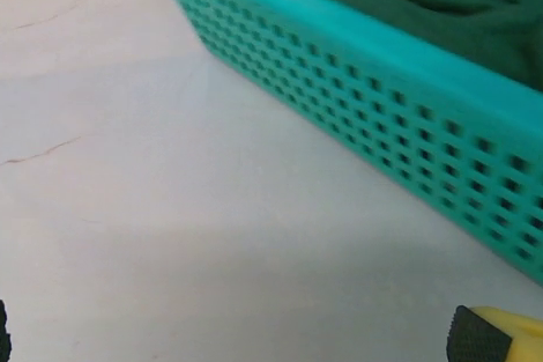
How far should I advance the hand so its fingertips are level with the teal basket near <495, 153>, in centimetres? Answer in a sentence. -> The gripper's remaining advance to be level with the teal basket near <495, 153> is 5 centimetres.
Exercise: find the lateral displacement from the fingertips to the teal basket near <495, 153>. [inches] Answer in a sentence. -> The sideways correction needed to align the end effector with the teal basket near <495, 153> is 3 inches to the right.
